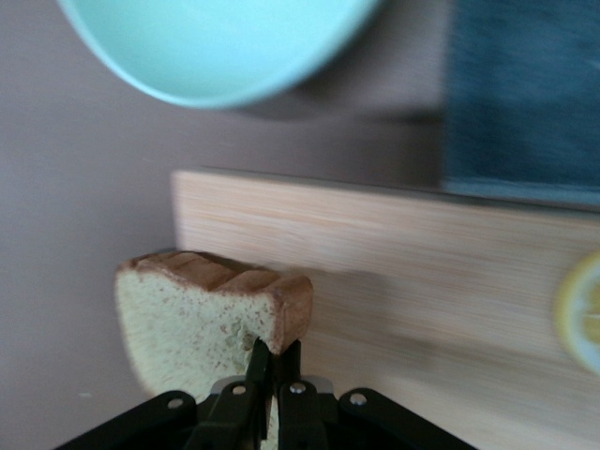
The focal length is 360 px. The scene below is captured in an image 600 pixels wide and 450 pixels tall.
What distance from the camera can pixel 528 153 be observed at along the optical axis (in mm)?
129

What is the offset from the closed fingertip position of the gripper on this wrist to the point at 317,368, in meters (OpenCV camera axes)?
(0.019, 0.015, 0.026)

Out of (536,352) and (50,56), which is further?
(50,56)

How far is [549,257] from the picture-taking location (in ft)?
0.429

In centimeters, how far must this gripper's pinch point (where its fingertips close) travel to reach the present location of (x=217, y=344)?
2.8

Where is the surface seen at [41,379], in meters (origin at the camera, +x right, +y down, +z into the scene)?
(-0.254, 0.149, 0.350)

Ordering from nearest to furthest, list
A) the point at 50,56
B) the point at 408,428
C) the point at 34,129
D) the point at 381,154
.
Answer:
the point at 408,428
the point at 381,154
the point at 50,56
the point at 34,129

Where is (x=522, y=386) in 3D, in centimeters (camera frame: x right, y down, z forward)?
(9.1, 6.6, 14.8)

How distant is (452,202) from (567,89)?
52mm

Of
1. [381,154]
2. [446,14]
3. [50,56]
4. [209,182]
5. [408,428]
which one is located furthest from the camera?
[50,56]

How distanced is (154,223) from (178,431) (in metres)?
0.145

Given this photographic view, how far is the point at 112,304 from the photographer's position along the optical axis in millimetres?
266

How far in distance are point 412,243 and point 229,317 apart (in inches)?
3.29

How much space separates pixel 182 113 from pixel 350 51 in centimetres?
9.5

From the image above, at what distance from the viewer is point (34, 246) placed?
0.939 feet

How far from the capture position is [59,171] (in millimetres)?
245

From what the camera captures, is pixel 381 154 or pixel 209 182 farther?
pixel 209 182

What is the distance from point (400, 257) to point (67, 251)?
247 millimetres

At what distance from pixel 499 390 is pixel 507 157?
0.322 ft

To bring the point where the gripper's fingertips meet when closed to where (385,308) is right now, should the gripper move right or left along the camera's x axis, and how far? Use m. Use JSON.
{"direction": "right", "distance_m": 0.048}

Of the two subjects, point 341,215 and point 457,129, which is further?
point 341,215

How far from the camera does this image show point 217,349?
16.7 centimetres

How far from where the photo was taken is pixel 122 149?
0.216 metres

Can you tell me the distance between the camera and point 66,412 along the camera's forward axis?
0.350 m

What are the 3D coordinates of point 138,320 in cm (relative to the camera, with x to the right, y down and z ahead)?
(-8.9, 5.1, 19.6)

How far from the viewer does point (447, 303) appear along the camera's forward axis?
151 millimetres

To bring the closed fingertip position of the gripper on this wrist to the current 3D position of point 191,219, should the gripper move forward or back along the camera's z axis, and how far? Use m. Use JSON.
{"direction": "forward", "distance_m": 0.032}
